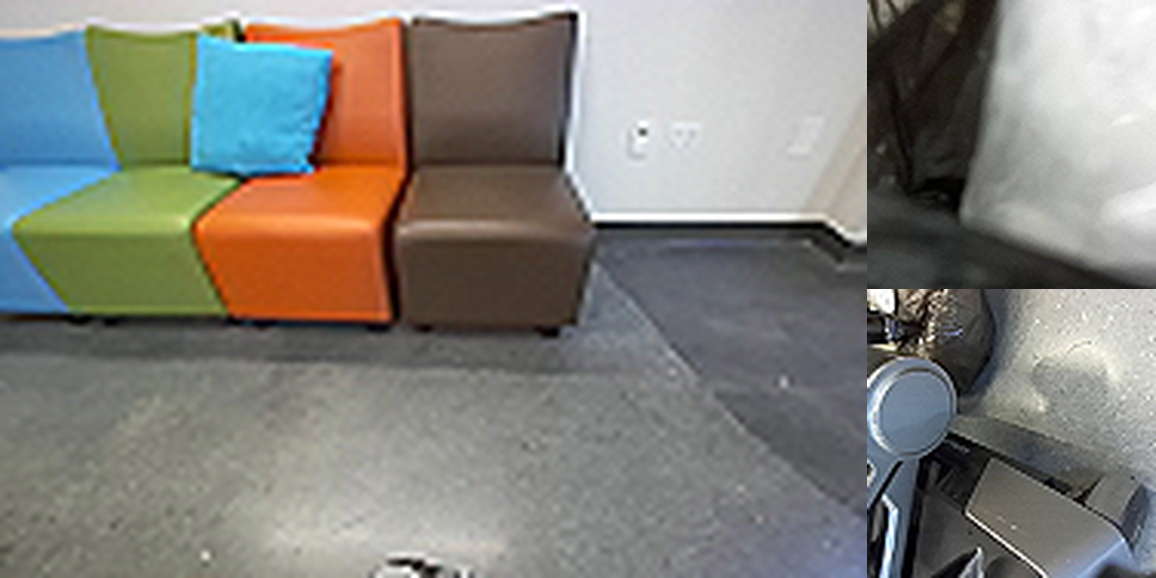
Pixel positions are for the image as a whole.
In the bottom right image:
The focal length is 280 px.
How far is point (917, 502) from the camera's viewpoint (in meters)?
0.395

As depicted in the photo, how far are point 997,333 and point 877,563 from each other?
457 mm

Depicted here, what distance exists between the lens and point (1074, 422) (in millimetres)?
497

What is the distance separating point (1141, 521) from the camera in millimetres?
412

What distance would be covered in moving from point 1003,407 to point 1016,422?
46 millimetres

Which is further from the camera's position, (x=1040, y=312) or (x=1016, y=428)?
(x=1016, y=428)

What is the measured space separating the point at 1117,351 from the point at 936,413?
291mm

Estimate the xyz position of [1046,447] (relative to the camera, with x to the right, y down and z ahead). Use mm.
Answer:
(71, 27, 547)

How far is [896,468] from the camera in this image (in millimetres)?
343

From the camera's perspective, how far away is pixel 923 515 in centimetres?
38.2

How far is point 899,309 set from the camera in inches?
19.15

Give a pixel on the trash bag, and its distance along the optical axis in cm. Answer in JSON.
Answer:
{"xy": [954, 339], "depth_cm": 52.1}

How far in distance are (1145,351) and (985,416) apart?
0.368 m

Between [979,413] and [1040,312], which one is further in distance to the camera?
[979,413]

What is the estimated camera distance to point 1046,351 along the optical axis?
1.682 ft

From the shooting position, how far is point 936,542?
1.204ft

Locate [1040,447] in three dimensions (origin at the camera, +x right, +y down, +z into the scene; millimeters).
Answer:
(59, 28, 556)

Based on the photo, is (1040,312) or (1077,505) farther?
(1040,312)
